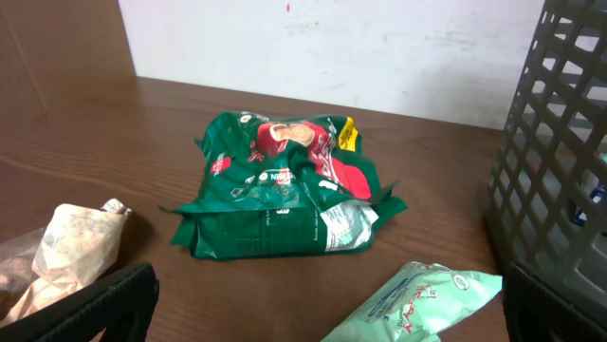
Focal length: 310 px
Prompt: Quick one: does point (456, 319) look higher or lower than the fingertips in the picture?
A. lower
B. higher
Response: A

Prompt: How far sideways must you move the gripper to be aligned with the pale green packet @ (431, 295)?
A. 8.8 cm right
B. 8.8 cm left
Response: A

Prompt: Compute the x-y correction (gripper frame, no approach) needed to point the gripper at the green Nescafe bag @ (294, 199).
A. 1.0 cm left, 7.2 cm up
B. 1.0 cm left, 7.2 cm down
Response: B

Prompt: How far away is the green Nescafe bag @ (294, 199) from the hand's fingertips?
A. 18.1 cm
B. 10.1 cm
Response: A

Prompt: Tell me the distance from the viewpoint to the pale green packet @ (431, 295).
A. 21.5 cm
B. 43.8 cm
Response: A

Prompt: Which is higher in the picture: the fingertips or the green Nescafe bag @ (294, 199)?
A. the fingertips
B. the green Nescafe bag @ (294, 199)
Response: B

